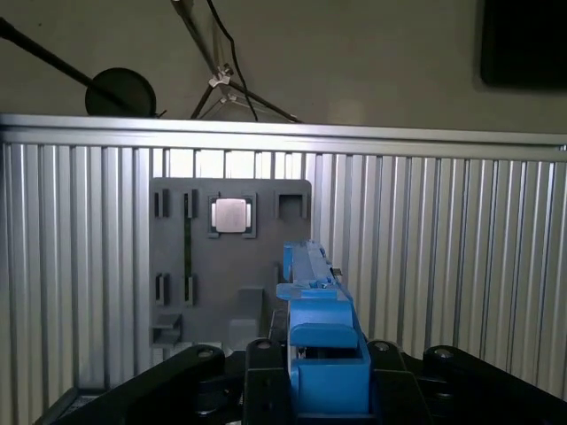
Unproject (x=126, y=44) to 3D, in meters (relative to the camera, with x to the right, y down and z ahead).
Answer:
(-0.572, -0.630, 1.267)

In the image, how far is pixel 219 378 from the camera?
105mm

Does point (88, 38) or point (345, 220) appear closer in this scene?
point (345, 220)

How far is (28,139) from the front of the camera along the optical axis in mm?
447

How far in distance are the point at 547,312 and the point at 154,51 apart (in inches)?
53.76

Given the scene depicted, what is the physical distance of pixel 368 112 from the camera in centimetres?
129.3

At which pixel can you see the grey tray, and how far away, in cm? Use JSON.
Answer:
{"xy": [178, 293], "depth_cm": 45.4}

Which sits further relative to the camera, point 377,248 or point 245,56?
point 245,56

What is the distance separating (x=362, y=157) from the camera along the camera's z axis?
472 mm

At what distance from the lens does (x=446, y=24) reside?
51.36 inches

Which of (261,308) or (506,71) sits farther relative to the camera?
(506,71)

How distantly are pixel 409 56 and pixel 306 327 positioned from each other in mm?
1426

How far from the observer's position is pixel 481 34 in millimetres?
1309

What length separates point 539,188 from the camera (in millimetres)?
481

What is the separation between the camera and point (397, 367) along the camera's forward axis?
100 mm

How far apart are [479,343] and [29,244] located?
0.62 meters

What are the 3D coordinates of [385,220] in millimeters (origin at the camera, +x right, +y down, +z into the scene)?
(138, 5, 472)

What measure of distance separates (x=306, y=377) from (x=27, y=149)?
50.5cm

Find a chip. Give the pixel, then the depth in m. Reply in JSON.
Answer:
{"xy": [231, 215], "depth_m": 0.443}
